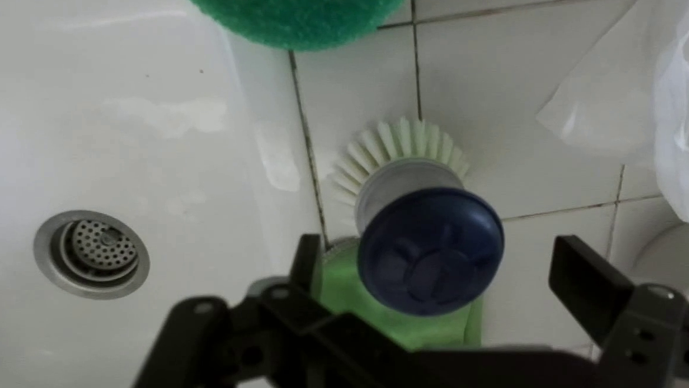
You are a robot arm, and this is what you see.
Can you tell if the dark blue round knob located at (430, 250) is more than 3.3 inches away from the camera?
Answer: Yes.
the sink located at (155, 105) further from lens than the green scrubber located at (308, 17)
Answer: Yes.
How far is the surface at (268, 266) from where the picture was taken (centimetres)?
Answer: The camera is 47.5 centimetres from the surface at (268, 266).
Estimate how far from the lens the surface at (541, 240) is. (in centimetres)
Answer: 25.0 centimetres from the camera.
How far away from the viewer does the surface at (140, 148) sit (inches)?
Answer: I'd say 16.4 inches.
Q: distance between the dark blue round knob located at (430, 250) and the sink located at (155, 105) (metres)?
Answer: Best guess: 0.333 metres.
